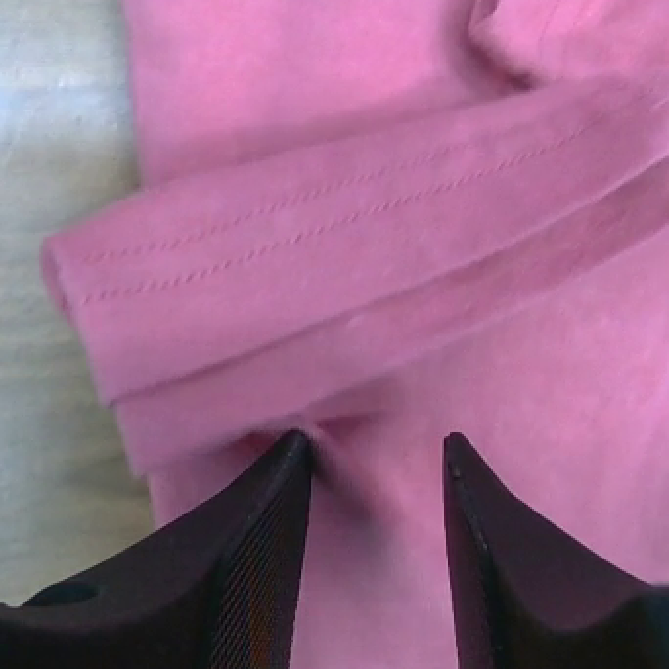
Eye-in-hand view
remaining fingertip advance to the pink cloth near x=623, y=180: 0.052 m
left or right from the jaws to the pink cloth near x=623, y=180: Right
